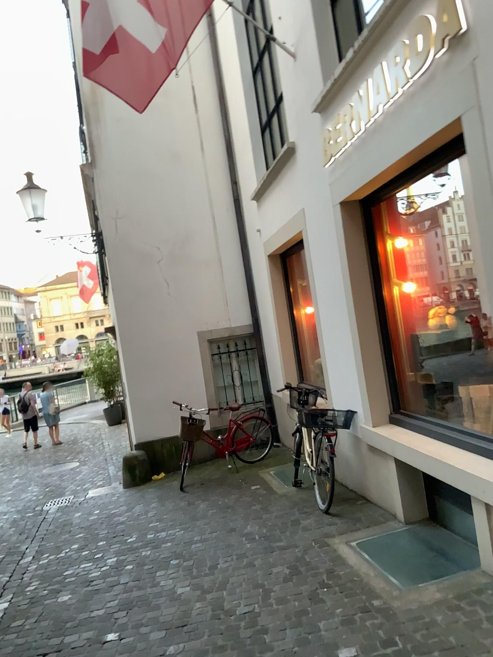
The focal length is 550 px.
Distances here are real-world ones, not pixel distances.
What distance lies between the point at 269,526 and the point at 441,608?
207 cm

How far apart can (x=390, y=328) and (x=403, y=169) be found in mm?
1539

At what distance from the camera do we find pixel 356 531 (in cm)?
422

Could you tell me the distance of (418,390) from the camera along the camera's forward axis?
4.71 metres

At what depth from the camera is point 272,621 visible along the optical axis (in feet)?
9.96

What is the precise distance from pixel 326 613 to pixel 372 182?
281 centimetres

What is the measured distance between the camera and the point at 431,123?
3.08m

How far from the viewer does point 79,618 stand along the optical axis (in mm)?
3627

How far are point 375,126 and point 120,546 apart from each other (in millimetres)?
4084

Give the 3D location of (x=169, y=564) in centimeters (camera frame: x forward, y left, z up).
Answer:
(424, 59, -188)

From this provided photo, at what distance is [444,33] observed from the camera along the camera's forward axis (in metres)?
2.79

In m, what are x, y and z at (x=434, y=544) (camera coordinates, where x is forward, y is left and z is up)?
(3.68, -1.27, -1.50)

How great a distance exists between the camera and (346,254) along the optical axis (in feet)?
15.3

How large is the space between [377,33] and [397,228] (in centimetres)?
154

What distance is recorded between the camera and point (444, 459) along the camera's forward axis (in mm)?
3367

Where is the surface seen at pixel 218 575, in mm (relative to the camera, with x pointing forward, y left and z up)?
(3848, 190, -1781)

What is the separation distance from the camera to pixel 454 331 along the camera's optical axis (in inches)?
172
